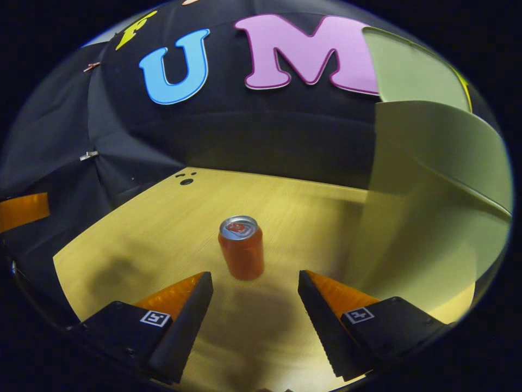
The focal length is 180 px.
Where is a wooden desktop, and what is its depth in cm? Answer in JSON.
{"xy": [149, 239], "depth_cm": 37.1}
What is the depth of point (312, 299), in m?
0.10
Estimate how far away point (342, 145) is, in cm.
38.8
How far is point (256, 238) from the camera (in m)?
0.22
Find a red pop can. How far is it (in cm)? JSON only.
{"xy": [242, 247], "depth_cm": 21.5}
